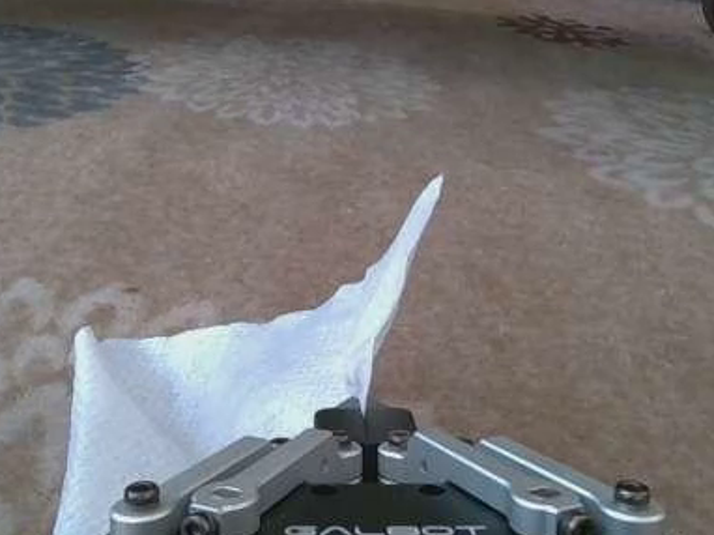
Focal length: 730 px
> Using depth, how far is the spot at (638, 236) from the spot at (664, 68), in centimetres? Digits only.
57.7
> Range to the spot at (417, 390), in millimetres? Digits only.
357
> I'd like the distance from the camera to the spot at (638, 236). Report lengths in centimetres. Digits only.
53.1
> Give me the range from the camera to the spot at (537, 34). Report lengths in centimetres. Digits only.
110.9
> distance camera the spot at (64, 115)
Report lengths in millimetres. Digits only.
614
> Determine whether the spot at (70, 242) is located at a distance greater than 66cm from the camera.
Nope.
